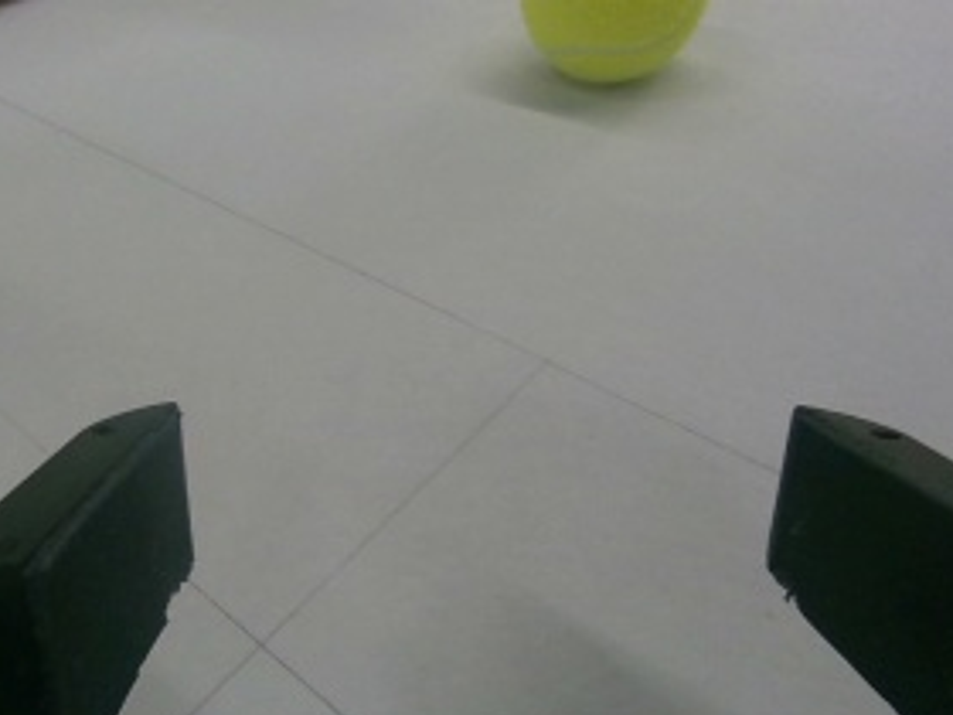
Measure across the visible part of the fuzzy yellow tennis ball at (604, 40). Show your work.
Actual size ~ 4.9 cm
Edges: (536, 40), (682, 40)
Size in pixels = 682 - 536 = 146 px
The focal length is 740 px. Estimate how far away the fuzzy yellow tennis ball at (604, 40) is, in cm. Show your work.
Depth = focal length * actual size / size in pixels = 740 * 4.9 / 146 = 24.8 cm
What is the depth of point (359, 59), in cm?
30.7
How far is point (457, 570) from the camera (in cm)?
14.2
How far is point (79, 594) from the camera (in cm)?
7.0
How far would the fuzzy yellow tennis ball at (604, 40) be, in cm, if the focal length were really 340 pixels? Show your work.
Depth = focal length * actual size / size in pixels = 340 * 4.9 / 146 = 11.4 cm
